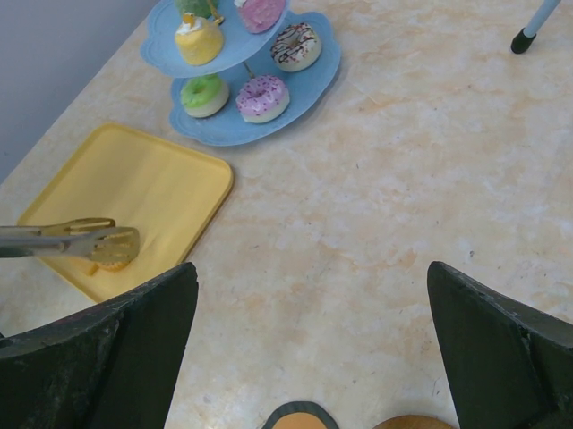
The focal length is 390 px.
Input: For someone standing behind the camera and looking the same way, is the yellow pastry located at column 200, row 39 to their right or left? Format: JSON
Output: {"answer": "left"}
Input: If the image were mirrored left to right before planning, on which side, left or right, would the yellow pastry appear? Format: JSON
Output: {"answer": "right"}
